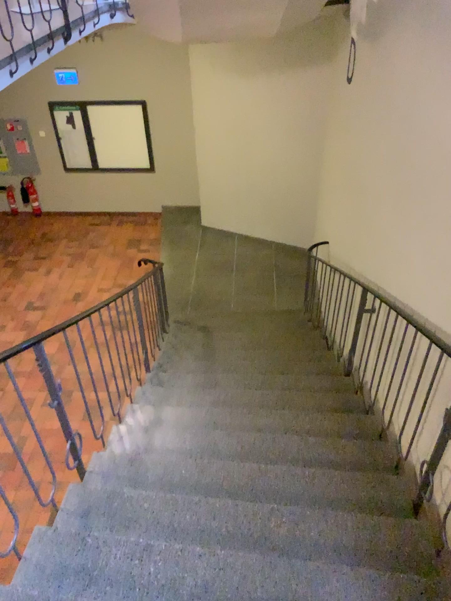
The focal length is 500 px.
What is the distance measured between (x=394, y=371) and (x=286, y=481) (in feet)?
3.03

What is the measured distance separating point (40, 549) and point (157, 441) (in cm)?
102

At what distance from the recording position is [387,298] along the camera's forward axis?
9.99ft

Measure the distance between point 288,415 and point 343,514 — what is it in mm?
1033

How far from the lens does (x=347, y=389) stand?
12.4 ft

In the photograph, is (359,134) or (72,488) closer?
(72,488)

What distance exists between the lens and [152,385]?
3.80 m

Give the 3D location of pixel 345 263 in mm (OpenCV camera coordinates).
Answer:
(1116, -288, 4641)

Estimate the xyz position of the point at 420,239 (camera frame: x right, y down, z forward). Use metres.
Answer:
(1.04, -0.29, 2.68)

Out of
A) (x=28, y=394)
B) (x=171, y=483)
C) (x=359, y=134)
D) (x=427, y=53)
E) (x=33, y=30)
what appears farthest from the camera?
(x=359, y=134)

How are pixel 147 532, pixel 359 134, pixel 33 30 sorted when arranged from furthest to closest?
pixel 359 134 → pixel 33 30 → pixel 147 532

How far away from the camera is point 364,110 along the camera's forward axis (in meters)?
4.02

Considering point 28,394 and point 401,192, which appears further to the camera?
point 401,192

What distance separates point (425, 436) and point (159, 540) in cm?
131

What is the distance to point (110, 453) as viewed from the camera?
2.73 metres

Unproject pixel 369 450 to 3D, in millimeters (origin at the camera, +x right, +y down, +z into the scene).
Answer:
(809, 879, 2816)

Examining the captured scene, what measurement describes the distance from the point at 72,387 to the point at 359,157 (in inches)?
117

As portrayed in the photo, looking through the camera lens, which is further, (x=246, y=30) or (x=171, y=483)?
(x=246, y=30)

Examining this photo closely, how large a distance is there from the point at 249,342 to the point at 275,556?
2.89 meters

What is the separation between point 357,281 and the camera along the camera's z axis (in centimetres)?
382

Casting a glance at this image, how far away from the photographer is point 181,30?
4.20m

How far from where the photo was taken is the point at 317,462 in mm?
2676

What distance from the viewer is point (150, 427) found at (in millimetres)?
3074
